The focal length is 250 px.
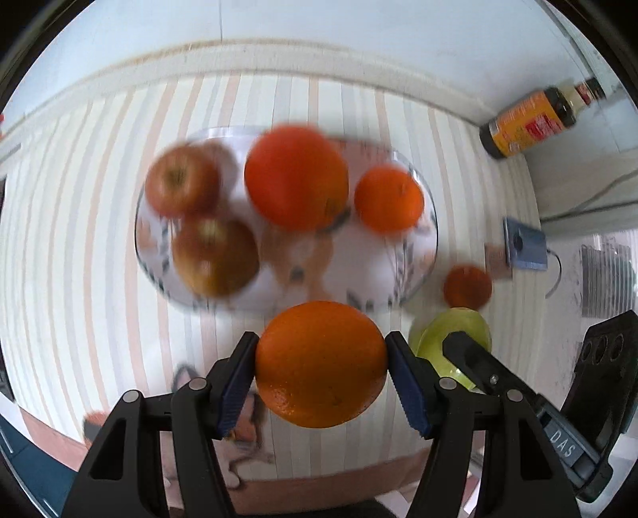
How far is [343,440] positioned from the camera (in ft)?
0.721

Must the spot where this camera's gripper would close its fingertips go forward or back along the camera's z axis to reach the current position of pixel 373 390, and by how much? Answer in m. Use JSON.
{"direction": "back", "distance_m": 0.034}

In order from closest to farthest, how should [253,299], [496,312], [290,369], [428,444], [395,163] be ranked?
1. [290,369]
2. [253,299]
3. [395,163]
4. [428,444]
5. [496,312]

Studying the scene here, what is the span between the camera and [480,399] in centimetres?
6.5

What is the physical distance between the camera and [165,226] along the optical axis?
0.588 feet

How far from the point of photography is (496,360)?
0.099 metres

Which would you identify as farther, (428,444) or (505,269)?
(505,269)

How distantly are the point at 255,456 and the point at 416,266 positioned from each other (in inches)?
10.17

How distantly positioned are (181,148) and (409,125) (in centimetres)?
26.0

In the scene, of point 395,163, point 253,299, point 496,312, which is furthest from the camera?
point 496,312

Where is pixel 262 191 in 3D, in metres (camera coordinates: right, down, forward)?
(-0.038, -0.051, 0.150)

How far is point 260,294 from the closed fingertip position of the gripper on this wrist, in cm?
8.3

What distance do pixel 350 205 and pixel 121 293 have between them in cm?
23.9

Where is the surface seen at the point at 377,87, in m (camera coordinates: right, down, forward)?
(0.074, -0.239, 0.248)

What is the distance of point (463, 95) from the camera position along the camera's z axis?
238 millimetres

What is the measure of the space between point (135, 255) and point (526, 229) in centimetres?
53.5

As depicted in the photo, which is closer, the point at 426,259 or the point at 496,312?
the point at 426,259

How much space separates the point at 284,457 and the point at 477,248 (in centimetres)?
34.1

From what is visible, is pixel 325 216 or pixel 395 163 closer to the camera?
pixel 325 216

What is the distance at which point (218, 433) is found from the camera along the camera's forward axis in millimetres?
58

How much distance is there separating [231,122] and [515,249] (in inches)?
16.26

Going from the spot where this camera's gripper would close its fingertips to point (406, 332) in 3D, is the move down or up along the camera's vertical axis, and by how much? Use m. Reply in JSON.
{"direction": "down", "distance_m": 0.030}

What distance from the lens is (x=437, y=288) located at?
0.824 ft

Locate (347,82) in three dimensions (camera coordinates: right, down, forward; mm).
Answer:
(33, -236, 239)

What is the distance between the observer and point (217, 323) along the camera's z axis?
199 millimetres

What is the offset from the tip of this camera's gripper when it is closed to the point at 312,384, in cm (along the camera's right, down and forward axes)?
(-0.3, 1.0, -4.2)

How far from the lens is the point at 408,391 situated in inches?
3.10
